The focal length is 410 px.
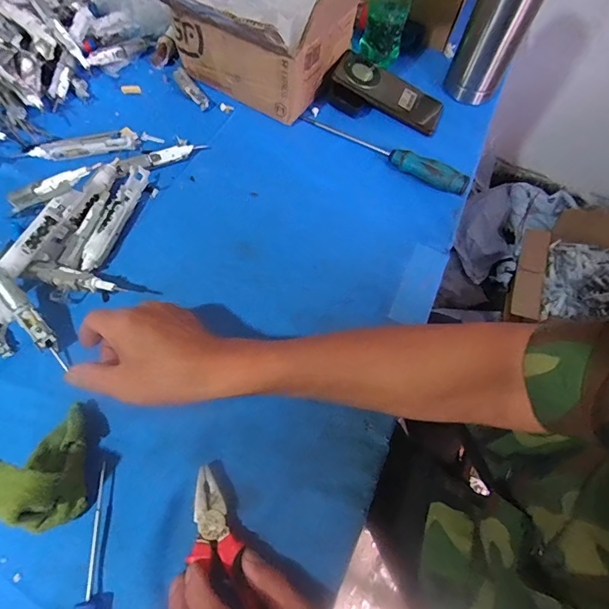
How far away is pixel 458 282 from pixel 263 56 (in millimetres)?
782

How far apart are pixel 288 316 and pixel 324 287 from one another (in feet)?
0.179

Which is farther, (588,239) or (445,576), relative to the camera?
(588,239)

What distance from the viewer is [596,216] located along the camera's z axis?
101.6 centimetres

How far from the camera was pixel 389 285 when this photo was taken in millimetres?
467

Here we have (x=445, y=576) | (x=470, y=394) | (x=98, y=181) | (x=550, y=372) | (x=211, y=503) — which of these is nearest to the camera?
(x=550, y=372)

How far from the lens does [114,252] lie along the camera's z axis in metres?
0.448

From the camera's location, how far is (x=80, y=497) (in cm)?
33.6

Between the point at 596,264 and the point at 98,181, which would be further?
the point at 596,264

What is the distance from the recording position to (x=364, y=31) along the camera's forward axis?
0.606 m

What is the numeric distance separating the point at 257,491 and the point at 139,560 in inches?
4.18

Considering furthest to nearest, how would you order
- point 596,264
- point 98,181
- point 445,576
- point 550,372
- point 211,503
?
1. point 596,264
2. point 98,181
3. point 445,576
4. point 211,503
5. point 550,372

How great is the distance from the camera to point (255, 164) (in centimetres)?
52.2

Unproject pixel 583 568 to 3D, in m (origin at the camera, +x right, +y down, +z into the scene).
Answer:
(0.237, 0.224, 0.344)

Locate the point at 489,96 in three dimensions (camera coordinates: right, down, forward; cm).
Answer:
(27.7, -31.1, 60.8)

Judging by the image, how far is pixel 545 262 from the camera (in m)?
0.991

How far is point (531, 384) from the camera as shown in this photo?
0.279m

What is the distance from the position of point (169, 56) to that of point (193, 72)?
0.055 metres

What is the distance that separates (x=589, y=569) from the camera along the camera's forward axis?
343 millimetres

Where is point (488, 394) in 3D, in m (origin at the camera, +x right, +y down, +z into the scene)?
(0.135, 0.066, 0.298)

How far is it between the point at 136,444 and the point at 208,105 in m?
0.456

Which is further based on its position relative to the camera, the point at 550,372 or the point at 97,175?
the point at 97,175

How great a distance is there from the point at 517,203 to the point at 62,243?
1050 mm
